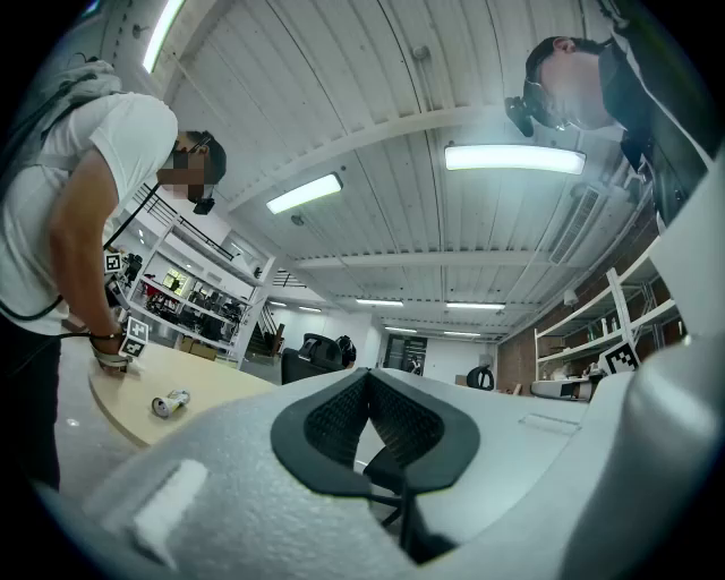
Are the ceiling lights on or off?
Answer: On
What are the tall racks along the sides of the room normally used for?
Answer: Storing things
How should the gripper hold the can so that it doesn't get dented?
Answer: Gently, around its sides
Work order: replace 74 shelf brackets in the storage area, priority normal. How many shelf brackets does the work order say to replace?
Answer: 74
Find the distance between the table at x=220, y=387 and the camera. Use m. A rough figure will do. Just the number.
Answer: 0.6
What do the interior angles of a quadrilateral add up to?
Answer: 360 degrees
